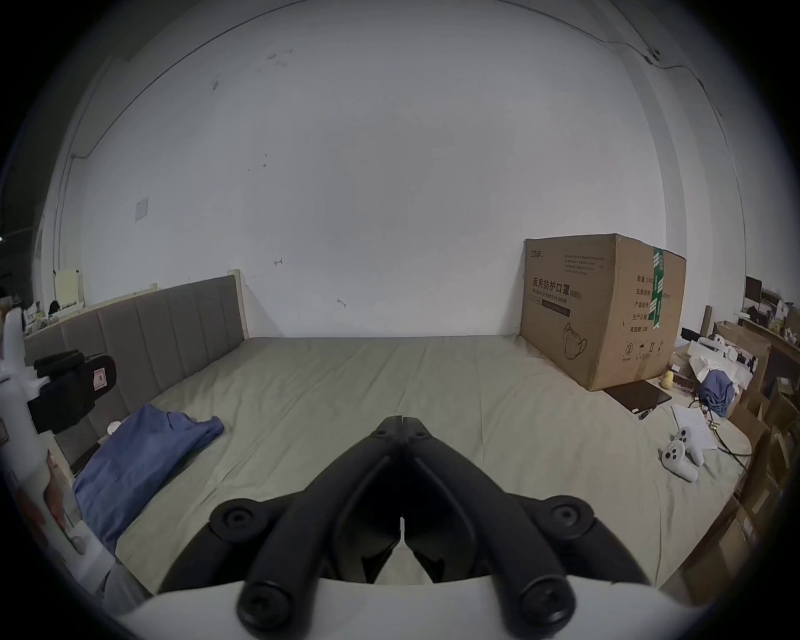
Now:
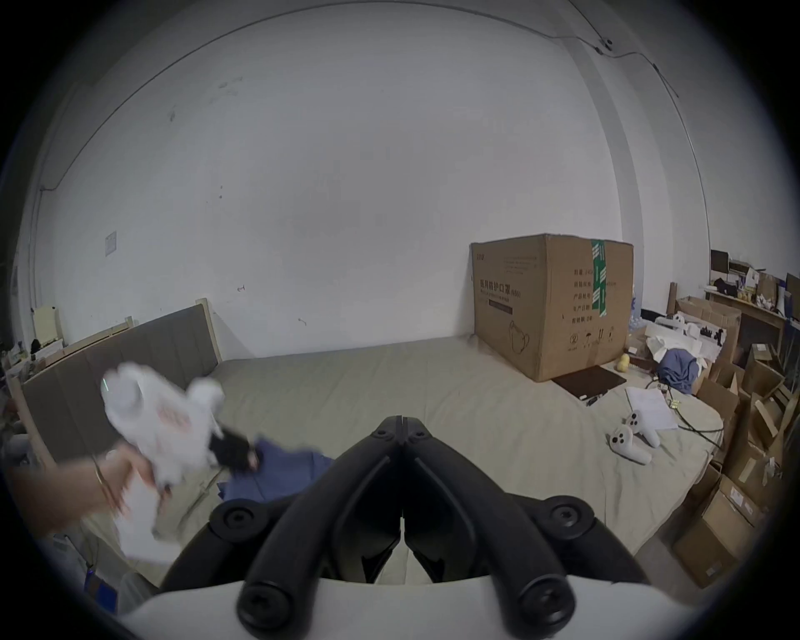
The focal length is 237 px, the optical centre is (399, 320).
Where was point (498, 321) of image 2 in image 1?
[550, 322]
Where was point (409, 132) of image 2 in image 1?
[468, 118]
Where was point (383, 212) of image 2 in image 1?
[438, 197]
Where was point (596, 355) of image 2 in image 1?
[643, 369]
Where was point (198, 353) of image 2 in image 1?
[225, 327]
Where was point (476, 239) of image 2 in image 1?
[530, 235]
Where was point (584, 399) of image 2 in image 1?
[636, 412]
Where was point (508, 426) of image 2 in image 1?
[568, 434]
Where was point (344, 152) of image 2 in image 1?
[400, 131]
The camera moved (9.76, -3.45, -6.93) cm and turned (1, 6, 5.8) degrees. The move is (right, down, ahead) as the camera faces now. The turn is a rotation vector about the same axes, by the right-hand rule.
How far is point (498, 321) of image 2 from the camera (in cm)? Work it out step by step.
In image 1: (550, 322)
Lens distortion: too large to triangulate
Depth ≈ 98.2 cm
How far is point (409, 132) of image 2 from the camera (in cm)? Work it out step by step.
In image 1: (468, 118)
Lens distortion: too large to triangulate
Depth ≈ 98.2 cm
